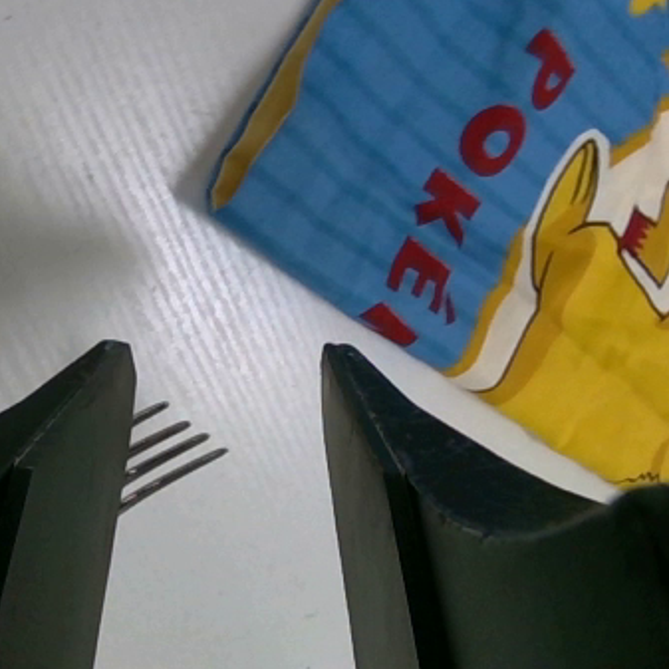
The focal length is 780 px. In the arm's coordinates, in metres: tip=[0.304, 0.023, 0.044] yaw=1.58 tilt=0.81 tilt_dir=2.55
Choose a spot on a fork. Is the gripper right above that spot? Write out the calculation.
Fork: at (171, 453)
Going straight down, the gripper lands at: (152, 310)
Error right in the picture: about 0.004 m
Error up in the picture: about -0.038 m
Picture right, in the arm's axes = (cos(yaw), sin(yaw)) = (cos(1.58), sin(1.58)) = (-0.009, 1.000)
Picture up, in the arm's axes = (-sin(yaw), cos(yaw)) = (-1.000, -0.009)
Move = error right * picture right + error up * picture up = 0.004 * (-0.009, 1.000) + (-0.038) * (-1.000, -0.009) = (0.038, 0.004) m
Goal = tip + move = (0.304, 0.023) + (0.038, 0.004) = (0.342, 0.027) m
Distance to move = sqrt(0.038^2 + 0.004^2) = 0.038 m
Lined up (within 0.02 m)? 0.038 >= 0.02, so no
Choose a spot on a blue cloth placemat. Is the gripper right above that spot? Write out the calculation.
Blue cloth placemat: at (507, 44)
Going straight down, the gripper lands at: (152, 310)
Error right in the picture: about 0.096 m
Error up in the picture: about 0.058 m
Picture right, in the arm's axes = (cos(yaw), sin(yaw)) = (cos(1.58), sin(1.58)) = (-0.009, 1.000)
Picture up, in the arm's axes = (-sin(yaw), cos(yaw)) = (-1.000, -0.009)
Move = error right * picture right + error up * picture up = 0.096 * (-0.009, 1.000) + 0.058 * (-1.000, -0.009) = (-0.059, 0.095) m
Goal = tip + move = (0.304, 0.023) + (-0.059, 0.095) = (0.245, 0.118) m
Distance to move = sqrt((-0.059)^2 + 0.095^2) = 0.112 m
Lined up (within 0.02 m)? 0.112 >= 0.02, so no
